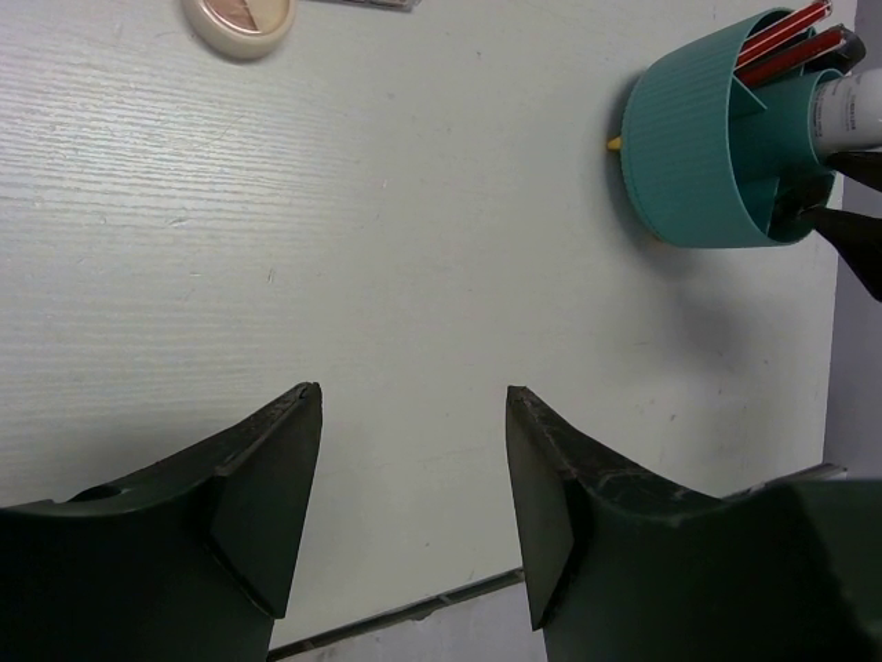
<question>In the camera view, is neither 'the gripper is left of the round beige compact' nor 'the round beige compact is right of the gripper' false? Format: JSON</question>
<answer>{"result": "no"}</answer>
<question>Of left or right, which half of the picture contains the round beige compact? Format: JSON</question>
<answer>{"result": "left"}</answer>
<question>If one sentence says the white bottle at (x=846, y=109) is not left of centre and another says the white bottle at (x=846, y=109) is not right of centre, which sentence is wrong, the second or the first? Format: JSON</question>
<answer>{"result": "the second"}</answer>
